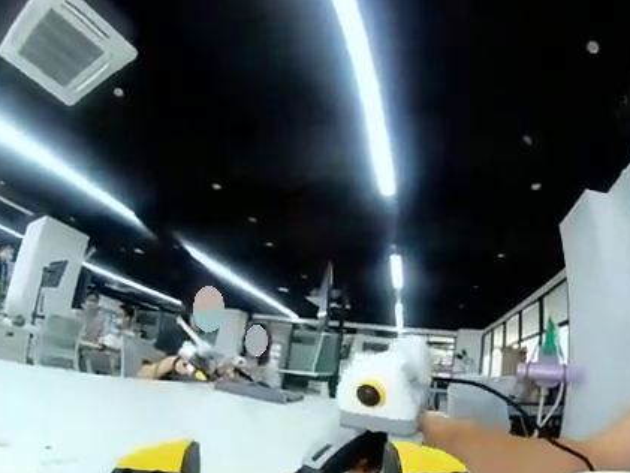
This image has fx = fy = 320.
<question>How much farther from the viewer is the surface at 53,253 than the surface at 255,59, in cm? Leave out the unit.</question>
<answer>208</answer>
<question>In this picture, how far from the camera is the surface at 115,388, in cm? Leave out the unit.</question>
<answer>70</answer>
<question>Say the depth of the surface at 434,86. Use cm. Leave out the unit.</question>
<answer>196</answer>
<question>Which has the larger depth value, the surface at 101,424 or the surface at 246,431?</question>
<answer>surface at 246,431</answer>
